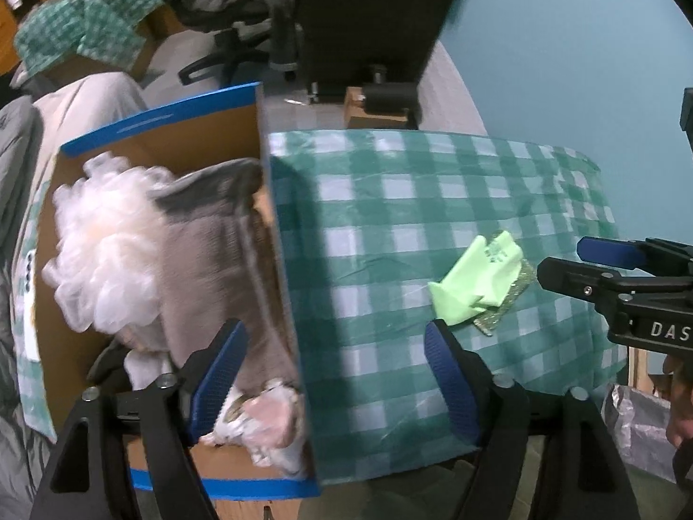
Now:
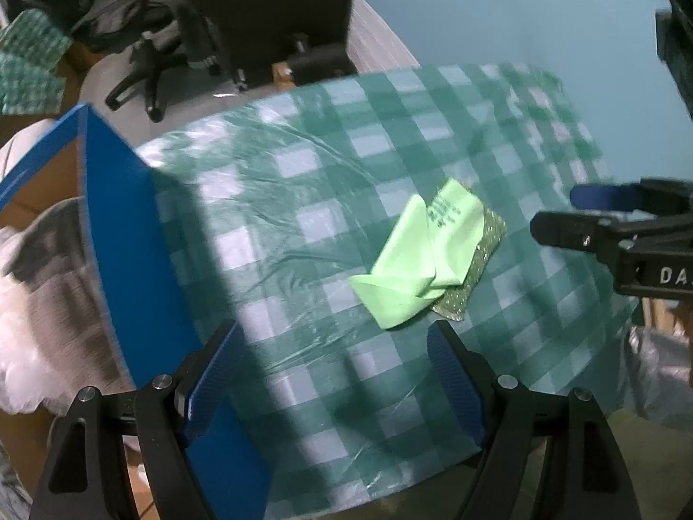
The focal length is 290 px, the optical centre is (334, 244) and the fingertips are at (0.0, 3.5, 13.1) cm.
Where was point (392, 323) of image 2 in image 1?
[451, 322]
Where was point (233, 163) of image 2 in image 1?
[348, 174]
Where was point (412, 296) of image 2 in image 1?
[466, 306]
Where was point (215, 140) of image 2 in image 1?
[335, 151]
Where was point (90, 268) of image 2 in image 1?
[250, 221]
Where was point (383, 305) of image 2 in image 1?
[447, 307]
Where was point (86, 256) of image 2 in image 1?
[255, 210]
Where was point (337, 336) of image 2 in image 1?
[405, 325]
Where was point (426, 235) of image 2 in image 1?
[481, 266]
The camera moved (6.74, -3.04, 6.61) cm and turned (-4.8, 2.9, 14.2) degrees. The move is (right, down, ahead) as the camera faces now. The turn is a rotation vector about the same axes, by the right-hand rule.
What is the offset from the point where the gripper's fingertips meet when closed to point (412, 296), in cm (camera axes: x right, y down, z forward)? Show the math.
Same point in image 1: (466, 306)
Lens distortion: small
Corrected for the turn = (466, 306) rotated by (4.8, -2.9, -14.2) degrees = (455, 249)
Shift in y = 249 - 296 = -47 px
Pixels from centre = 249 - 244 = 5 px
Depth = (focal length * move down - pixels from centre * move ahead) / shift = (290 * (-3.04) - 5 * 6.61) / (-47) = (-881.6 - 33.05) / (-47) = -914.65 / (-47) = 19.5 cm
Right of the camera ≈ 5.5 cm
Down from the camera ≈ 3.6 cm
Offset = (right, down, depth) - fingertips = (5.5, 3.6, 19.5) - (0.0, 3.5, 13.1) = (5.5, 0.1, 6.4) cm
If I closed now, would that point be between the fingertips? no
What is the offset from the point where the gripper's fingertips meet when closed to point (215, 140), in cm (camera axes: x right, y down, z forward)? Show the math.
Same point in image 1: (335, 151)
Lens distortion: too large to triangulate
Depth ≈ 24.1 cm
Right of the camera ≈ -11.0 cm
Down from the camera ≈ -9.6 cm
Offset = (right, down, depth) - fingertips = (-11.0, -9.6, 24.1) - (0.0, 3.5, 13.1) = (-11.0, -13.1, 11.0) cm
If I closed now, would that point be between the fingertips? no
